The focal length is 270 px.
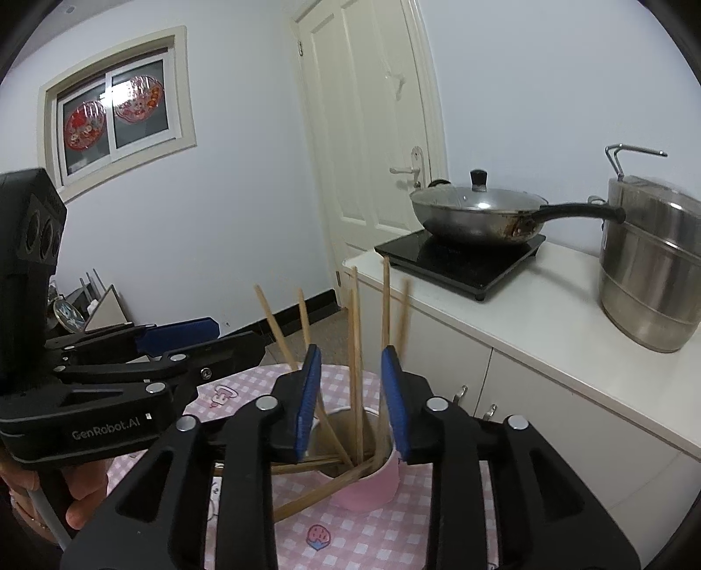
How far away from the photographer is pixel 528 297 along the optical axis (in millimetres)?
408

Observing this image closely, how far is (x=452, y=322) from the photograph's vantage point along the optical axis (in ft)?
1.331

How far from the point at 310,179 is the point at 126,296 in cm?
135.1

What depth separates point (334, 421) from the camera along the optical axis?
0.233 m

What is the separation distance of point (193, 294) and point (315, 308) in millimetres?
856

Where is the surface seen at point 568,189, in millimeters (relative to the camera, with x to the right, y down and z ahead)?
(579, -253, 507)

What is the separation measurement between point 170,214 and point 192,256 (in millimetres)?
280

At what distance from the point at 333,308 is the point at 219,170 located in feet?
3.954

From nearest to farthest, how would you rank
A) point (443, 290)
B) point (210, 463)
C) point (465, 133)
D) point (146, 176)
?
point (210, 463)
point (443, 290)
point (465, 133)
point (146, 176)

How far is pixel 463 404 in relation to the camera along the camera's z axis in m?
0.442

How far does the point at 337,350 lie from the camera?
1.541 meters

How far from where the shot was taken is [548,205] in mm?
327

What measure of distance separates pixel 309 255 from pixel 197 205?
2.602 ft

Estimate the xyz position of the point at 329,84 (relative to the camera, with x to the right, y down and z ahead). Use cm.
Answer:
(-10.3, -103.5, 111.9)

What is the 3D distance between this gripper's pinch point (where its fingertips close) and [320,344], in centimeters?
152.2

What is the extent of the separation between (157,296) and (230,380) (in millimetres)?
1268

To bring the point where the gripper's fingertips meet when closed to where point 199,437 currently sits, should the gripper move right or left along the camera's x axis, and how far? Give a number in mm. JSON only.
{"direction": "left", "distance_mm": 44}

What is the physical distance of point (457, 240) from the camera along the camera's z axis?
503 millimetres

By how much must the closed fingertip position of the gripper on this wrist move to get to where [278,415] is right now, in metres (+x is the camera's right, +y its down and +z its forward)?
(-0.023, 0.003, -0.055)

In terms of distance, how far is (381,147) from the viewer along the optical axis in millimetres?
1046

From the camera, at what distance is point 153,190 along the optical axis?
1122 mm

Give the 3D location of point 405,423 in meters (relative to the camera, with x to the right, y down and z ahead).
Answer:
(0.017, 0.041, 0.072)

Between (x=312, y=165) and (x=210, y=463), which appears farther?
(x=312, y=165)

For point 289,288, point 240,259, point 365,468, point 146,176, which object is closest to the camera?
point 365,468

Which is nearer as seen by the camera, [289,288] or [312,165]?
[312,165]

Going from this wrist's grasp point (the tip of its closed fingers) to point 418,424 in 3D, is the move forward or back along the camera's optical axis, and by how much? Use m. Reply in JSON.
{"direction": "back", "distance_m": 0.058}

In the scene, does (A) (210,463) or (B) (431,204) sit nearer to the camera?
(A) (210,463)
